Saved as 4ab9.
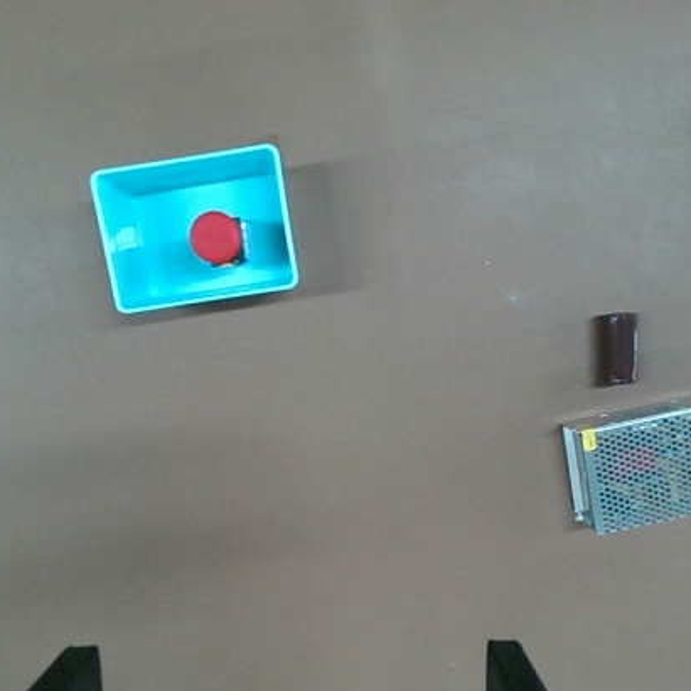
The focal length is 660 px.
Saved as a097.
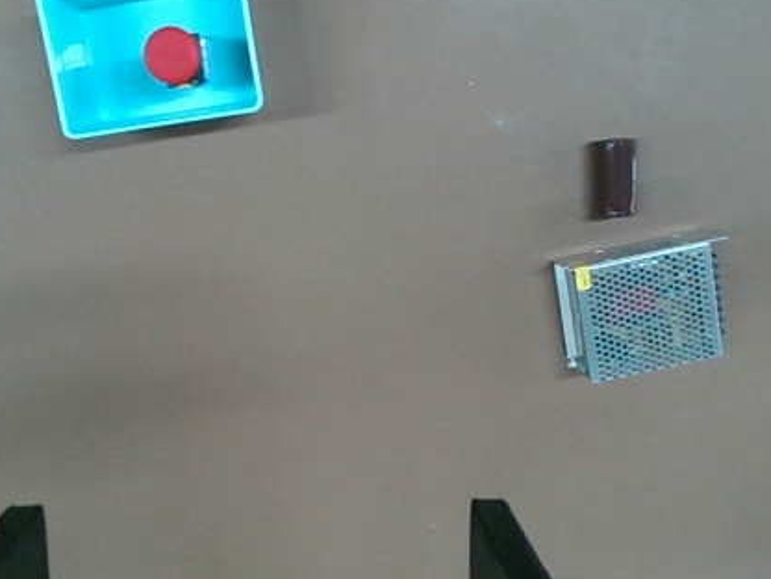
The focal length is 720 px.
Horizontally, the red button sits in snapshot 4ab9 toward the left.
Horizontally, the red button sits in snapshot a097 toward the left.
